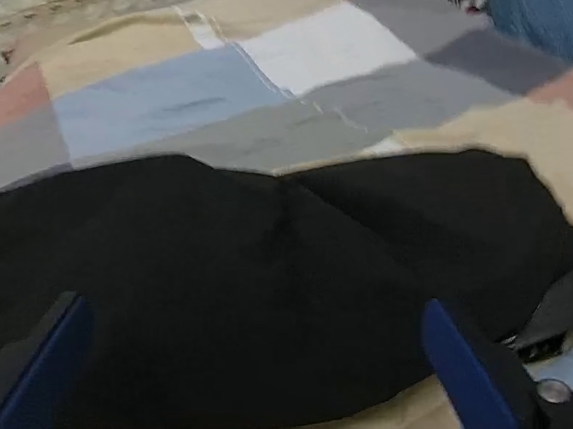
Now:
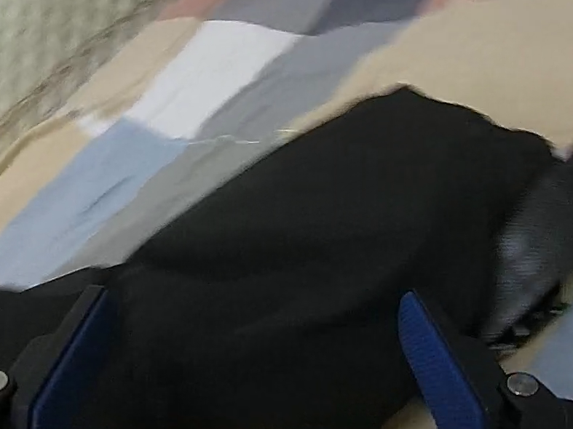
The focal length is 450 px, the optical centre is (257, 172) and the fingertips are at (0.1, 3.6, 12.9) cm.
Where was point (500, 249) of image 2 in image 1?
[543, 297]
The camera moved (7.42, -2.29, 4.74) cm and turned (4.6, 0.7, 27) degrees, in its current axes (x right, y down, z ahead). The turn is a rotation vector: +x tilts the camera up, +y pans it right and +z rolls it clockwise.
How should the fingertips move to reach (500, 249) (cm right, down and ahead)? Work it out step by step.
Same point in image 1: (543, 297)
Lens distortion: too large to triangulate
Depth by eye ≈ 13.4 cm
Right of the camera ≈ 8.2 cm
Down from the camera ≈ 2.6 cm
From the fingertips = (right, down, depth) - fingertips = (8.2, 2.6, 13.4) - (0.1, 3.6, 12.9) = (8.1, -1.0, 0.5) cm
Between the fingers? no
